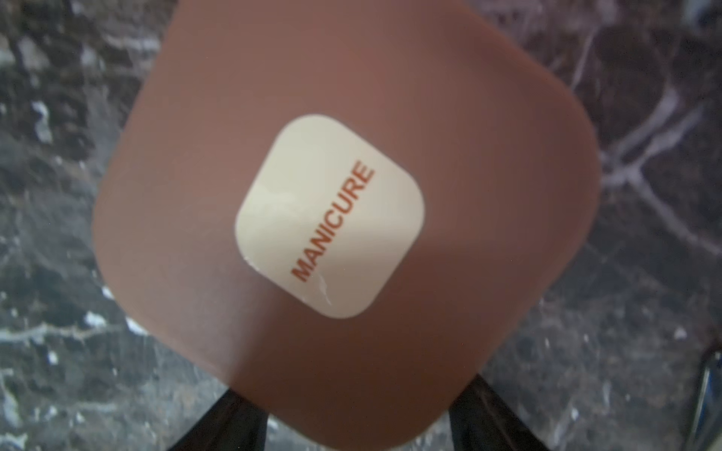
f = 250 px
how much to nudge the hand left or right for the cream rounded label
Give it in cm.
left 0.7
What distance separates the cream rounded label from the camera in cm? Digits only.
6.2
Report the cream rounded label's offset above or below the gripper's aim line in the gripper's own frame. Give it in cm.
up 6.2
